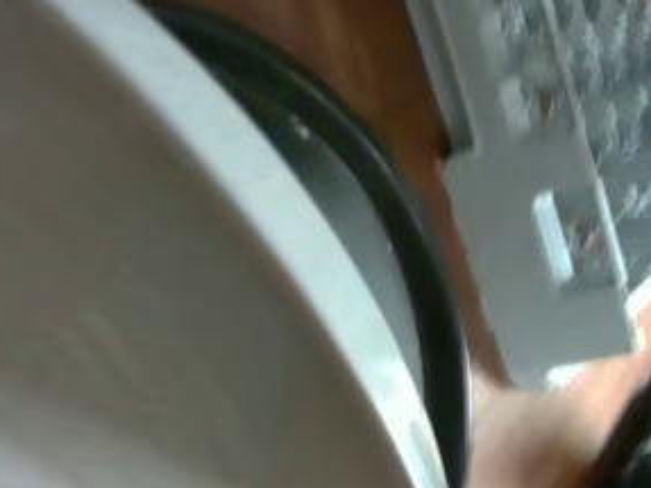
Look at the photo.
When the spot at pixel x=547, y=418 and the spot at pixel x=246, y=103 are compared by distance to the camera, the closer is the spot at pixel x=246, y=103.
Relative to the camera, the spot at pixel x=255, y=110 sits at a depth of 38.8 cm.
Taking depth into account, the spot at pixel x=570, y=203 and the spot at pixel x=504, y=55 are 9.6 cm apart.
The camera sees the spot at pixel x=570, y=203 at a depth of 43.2 cm.
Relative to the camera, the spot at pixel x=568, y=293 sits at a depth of 44.1 cm.
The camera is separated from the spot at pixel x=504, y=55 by 43.5 cm.
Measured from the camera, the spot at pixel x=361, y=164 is 42.8 cm away.
